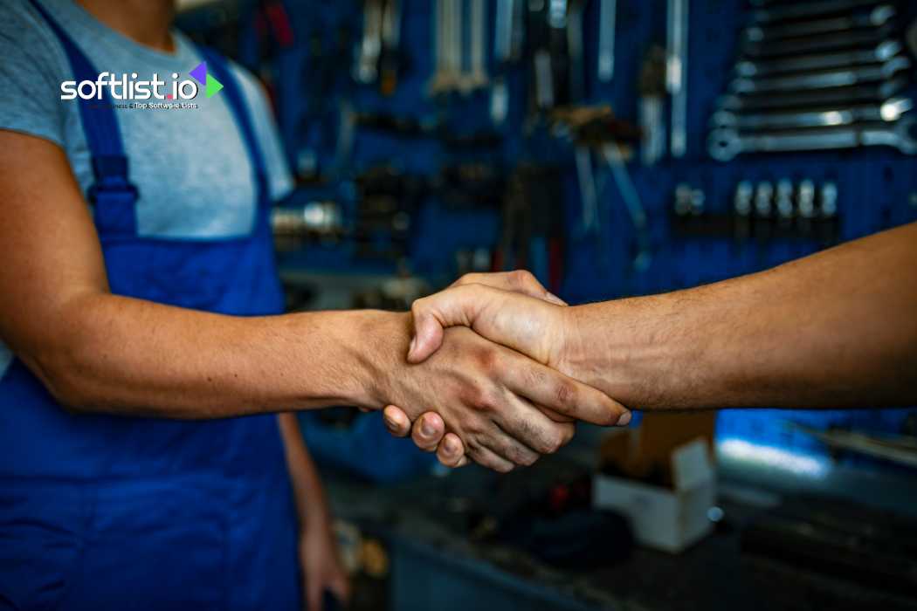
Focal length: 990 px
wondering how long the open-end wrench at column 814, row 97 is
Report lengths in m.
=> 0.3 meters
I'd like the real length of the metal tool at column 815, row 117, please. Report lengths in m.
=> 0.3 meters
would the white box at column 665, row 504 be more than 0.11 meters across
Yes or no?
=> Yes
